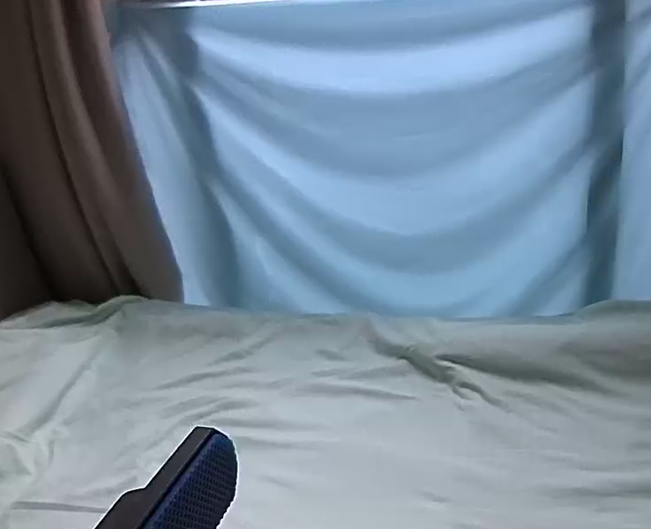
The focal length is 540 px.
Q: Compute the norm of the vector from pixel <313, 29> to pixel <355, 398>.
1) 105 mm
2) 744 mm
3) 387 mm
4) 202 mm
A: 2
Q: What is the distance between the camera and pixel <147, 124>?
1) 1302 mm
2) 660 mm
3) 335 mm
A: 1
Q: What is the depth value of pixel <336, 81>?
1) 242 mm
2) 668 mm
3) 402 mm
4) 1109 mm
A: 4
Q: Tell me which of pixel <154, 171> and pixel <47, 325> is more distant from the lens.
1) pixel <154, 171>
2) pixel <47, 325>
A: 1
Q: Pixel <313, 29> is less than 500 mm from camera, true?
1) Yes
2) No
A: 2
Q: Work out how far pixel <177, 289> is from the camera's viewpoint.
1) 2599 mm
2) 1421 mm
A: 2
Q: Give me the range from the camera to pixel <355, 398>.
1) 288 mm
2) 498 mm
3) 861 mm
4) 167 mm
A: 3
